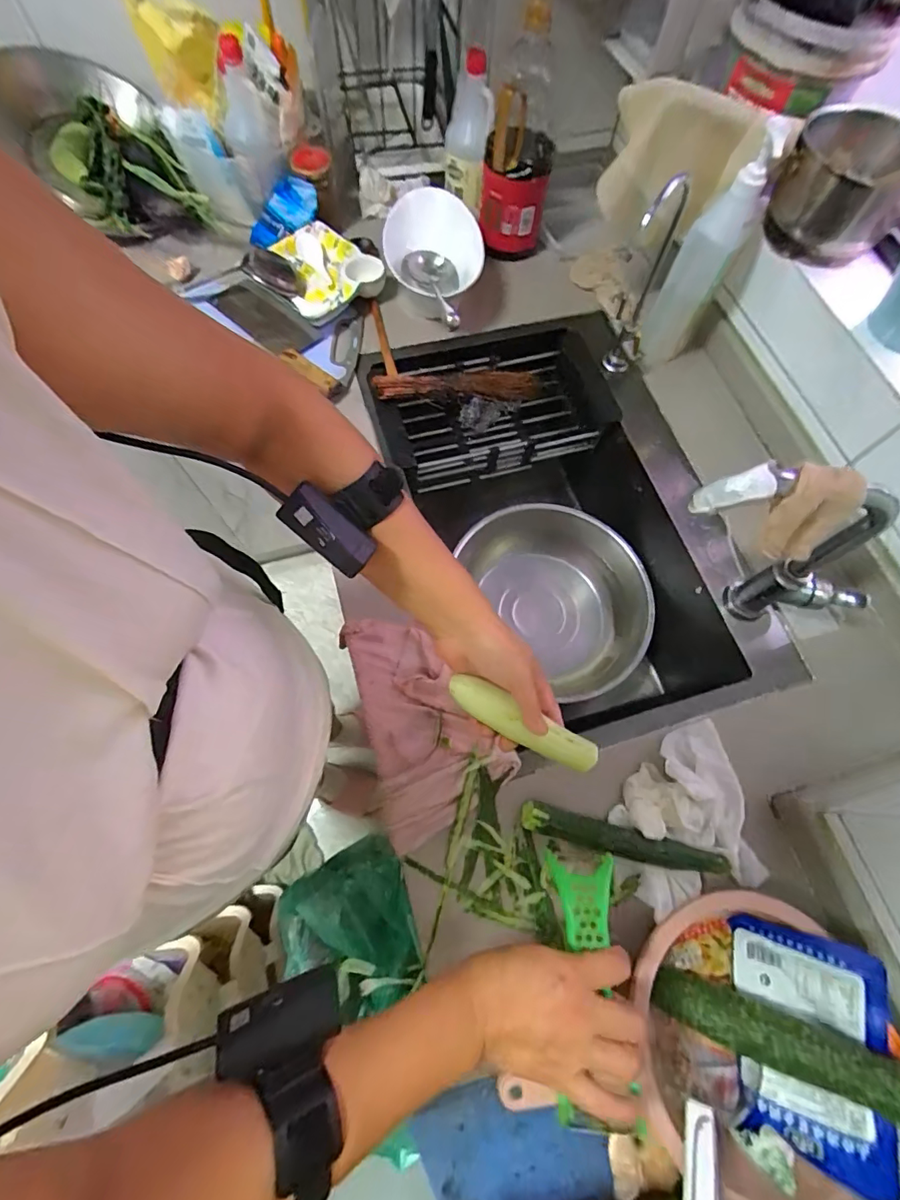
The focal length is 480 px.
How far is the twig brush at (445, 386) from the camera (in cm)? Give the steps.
Edge pixels: (371, 382), (539, 386)
True span across the view ≈ 27.3 cm
Span in pixels = √((539 - 371)² + (386 - 382)²) = 168 px
Depth = focal length × true span / span in pixels = 480 × 27.3 / 168 = 78.0 cm
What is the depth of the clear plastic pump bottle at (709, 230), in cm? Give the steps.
Edge pixels: (785, 118), (642, 368)
True span across the view ≈ 40.8 cm
Span in pixels = √((785 - 642)² + (368 - 118)²) = 288 px
Depth = focal length × true span / span in pixels = 480 × 40.8 / 288 = 68.0 cm
